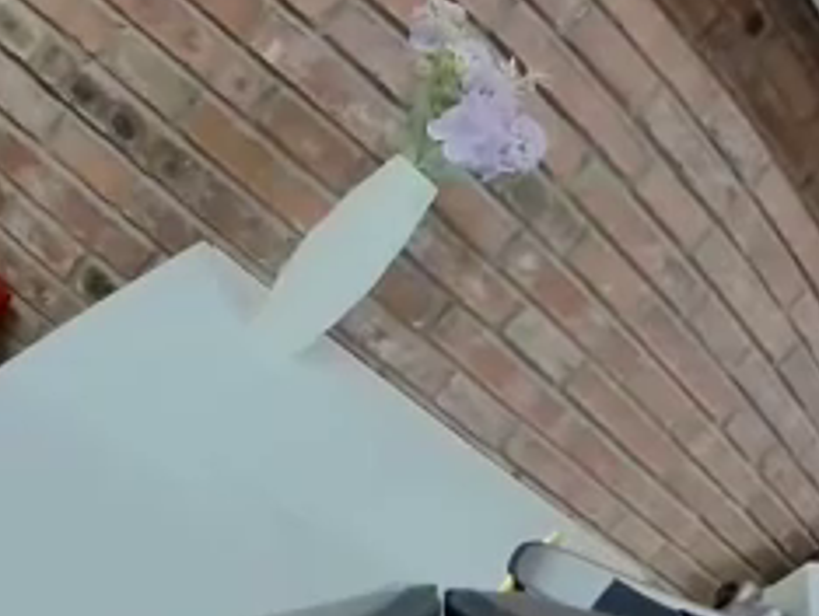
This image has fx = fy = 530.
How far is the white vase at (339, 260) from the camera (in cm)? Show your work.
Actual span ≈ 21.2 cm
Edges: (269, 344), (415, 170)
Span in pixels = √((415 − 269)² + (344 − 170)²) = 227 px
Distance = focal length × actual span / span in pixels = 530 × 21.2 / 227 = 49.5 cm
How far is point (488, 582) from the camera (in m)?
0.45
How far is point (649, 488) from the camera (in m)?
0.77
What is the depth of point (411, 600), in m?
0.10
